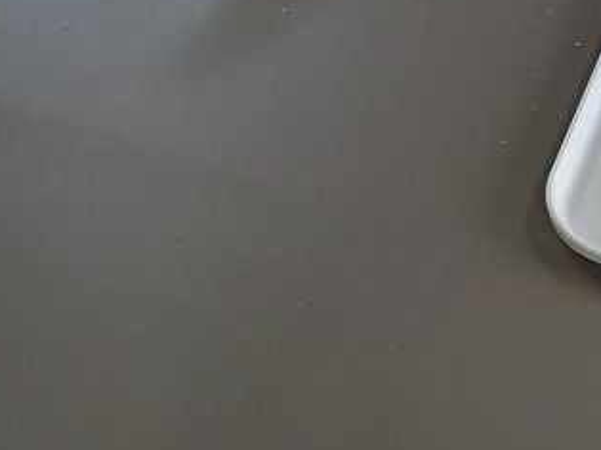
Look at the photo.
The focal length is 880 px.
camera distance: the point at x=371, y=60 less than the point at x=552, y=336?
No.
Let me know the depth of the point at x=12, y=409. Tell me briefly.
About 36.9cm.
depth of the point at x=289, y=307
Tell me briefly.
Around 37.3cm.
